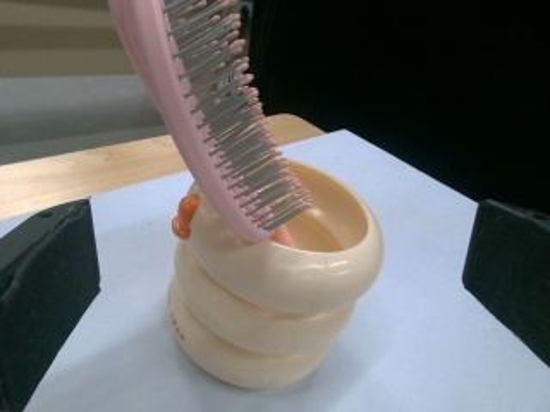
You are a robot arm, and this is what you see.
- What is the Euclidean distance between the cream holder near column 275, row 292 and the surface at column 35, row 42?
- ~141.1 centimetres
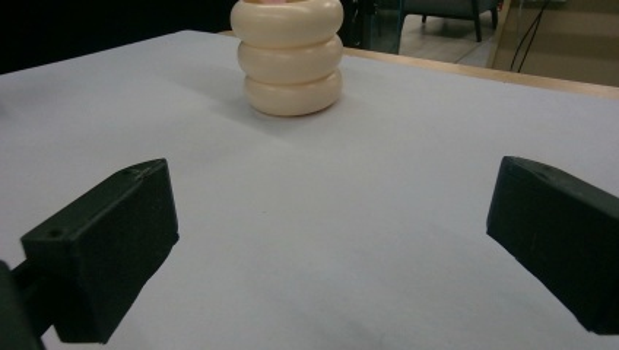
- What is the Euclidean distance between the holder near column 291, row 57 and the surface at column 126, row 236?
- ~23.7 centimetres
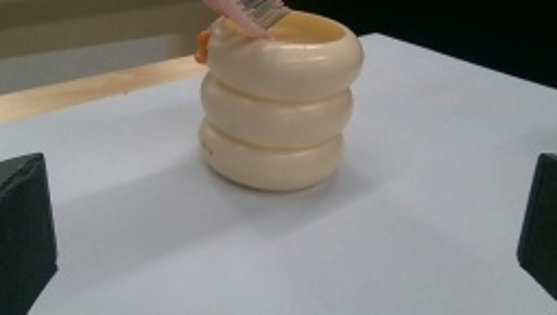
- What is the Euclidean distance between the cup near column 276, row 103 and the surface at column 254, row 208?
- ~6.8 centimetres
